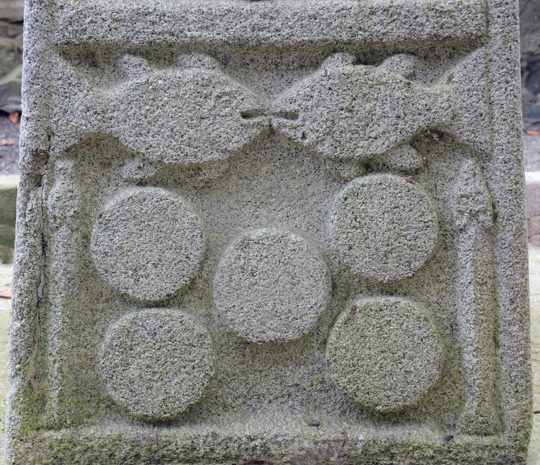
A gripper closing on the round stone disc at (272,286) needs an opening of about 4.7 in.
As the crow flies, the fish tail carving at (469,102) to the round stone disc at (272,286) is 10.9 in.
